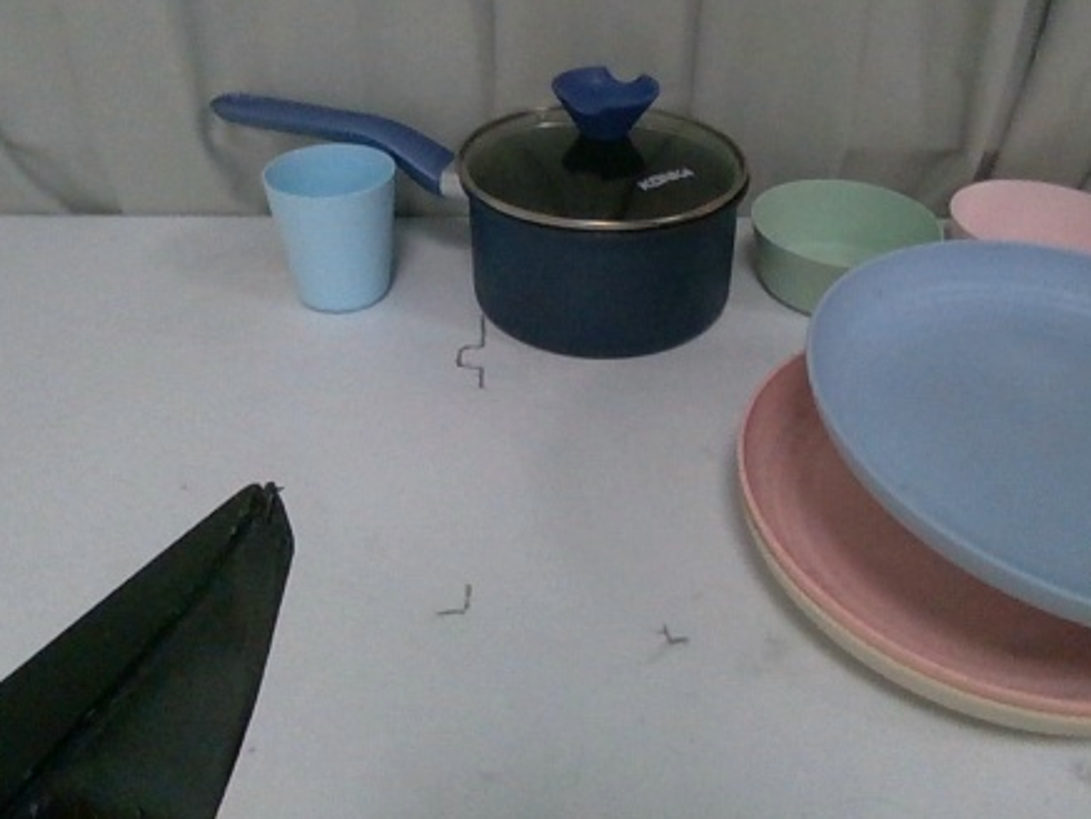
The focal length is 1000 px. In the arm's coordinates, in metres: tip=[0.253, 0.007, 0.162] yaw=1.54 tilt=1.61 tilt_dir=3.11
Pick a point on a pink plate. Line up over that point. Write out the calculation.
Pink plate: at (919, 620)
Spot straight below the gripper: below the picture
Offset right in the picture ~ 0.136 m
Offset up in the picture ~ 0.209 m
Picture right, in the arm's axes = (cos(yaw), sin(yaw)) = (cos(1.54), sin(1.54)) = (0.031, 1.000)
Picture up, in the arm's axes = (-sin(yaw), cos(yaw)) = (-1.000, 0.031)
Move = offset right * picture right + offset up * picture up = 0.136 * (0.031, 1.000) + 0.209 * (-1.000, 0.031) = (-0.205, 0.142) m
Goal = tip + move = (0.253, 0.007) + (-0.205, 0.142) = (0.048, 0.149) m
Length of the move = sqrt((-0.205)**2 + 0.142**2) = 0.249 m
Lined up before moving (within 0.02 m)? 0.249 >= 0.02, so no
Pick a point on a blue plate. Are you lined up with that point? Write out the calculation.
Blue plate: at (997, 383)
Spot straight below the gripper: below the picture
Offset right in the picture ~ 0.190 m
Offset up in the picture ~ 0.302 m
Picture right, in the arm's axes = (cos(yaw), sin(yaw)) = (cos(1.54), sin(1.54)) = (0.031, 1.000)
Picture up, in the arm's axes = (-sin(yaw), cos(yaw)) = (-1.000, 0.031)
Move = offset right * picture right + offset up * picture up = 0.190 * (0.031, 1.000) + 0.302 * (-1.000, 0.031) = (-0.296, 0.199) m
Goal = tip + move = (0.253, 0.007) + (-0.296, 0.199) = (-0.043, 0.206) m
Length of the move = sqrt((-0.296)**2 + 0.199**2) = 0.357 m
Lined up (within 0.02 m)? 0.357 >= 0.02, so no
